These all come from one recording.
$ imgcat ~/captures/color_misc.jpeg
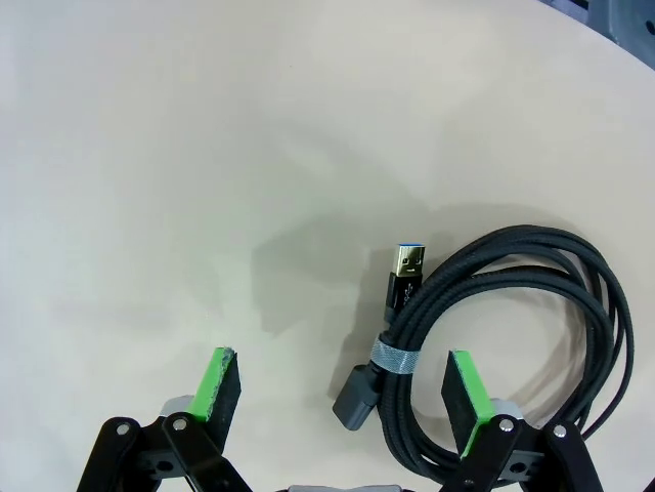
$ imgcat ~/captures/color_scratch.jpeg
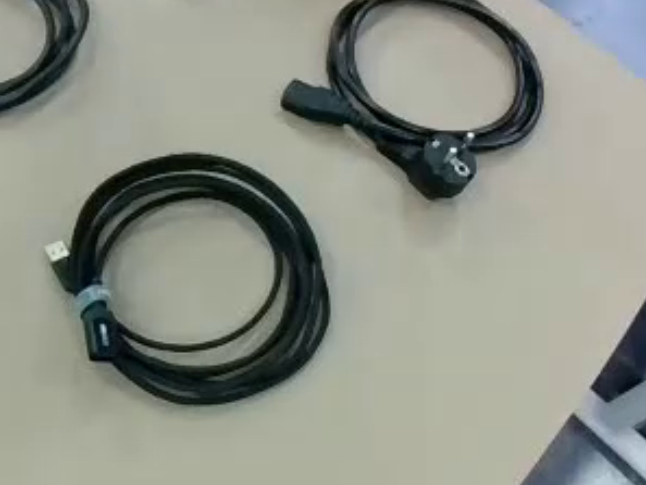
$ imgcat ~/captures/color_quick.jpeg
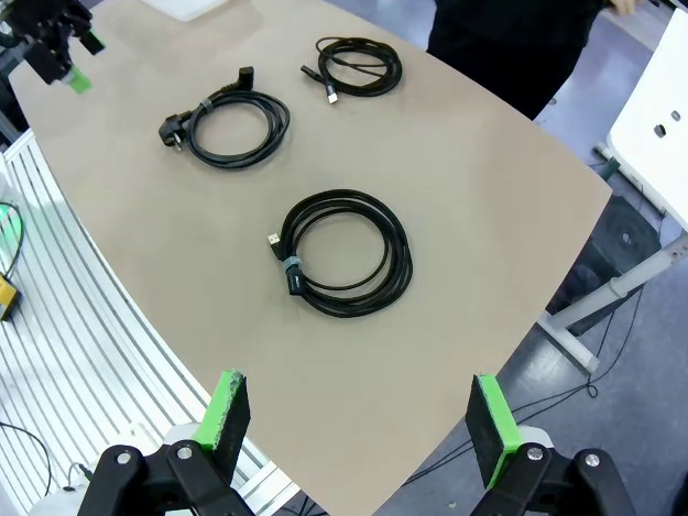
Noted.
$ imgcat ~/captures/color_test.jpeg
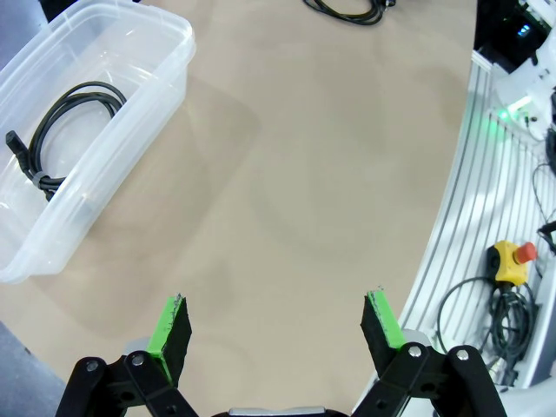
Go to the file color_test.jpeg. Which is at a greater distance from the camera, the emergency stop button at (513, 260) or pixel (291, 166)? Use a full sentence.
Between pixel (291, 166) and the emergency stop button at (513, 260), the one that lies farther from the camera is the emergency stop button at (513, 260).
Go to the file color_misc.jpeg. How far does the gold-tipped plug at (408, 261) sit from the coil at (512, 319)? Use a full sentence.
The real-world distance between the coil at (512, 319) and the gold-tipped plug at (408, 261) is approximately 63 millimeters.
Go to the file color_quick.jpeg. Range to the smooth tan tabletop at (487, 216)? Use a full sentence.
The smooth tan tabletop at (487, 216) appears at a camera distance of 494 millimeters.
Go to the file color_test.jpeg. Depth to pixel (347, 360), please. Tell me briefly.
The depth of pixel (347, 360) is 328 millimeters.
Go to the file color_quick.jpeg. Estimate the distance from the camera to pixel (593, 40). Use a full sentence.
The estimated depth of pixel (593, 40) from the camera is 2039 millimeters.
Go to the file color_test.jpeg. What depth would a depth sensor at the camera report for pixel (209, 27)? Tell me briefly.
Pixel (209, 27) is at a depth of 432 millimeters.
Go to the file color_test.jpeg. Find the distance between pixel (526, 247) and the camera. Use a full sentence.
By my estimate, pixel (526, 247) is 462 millimeters from the camera.
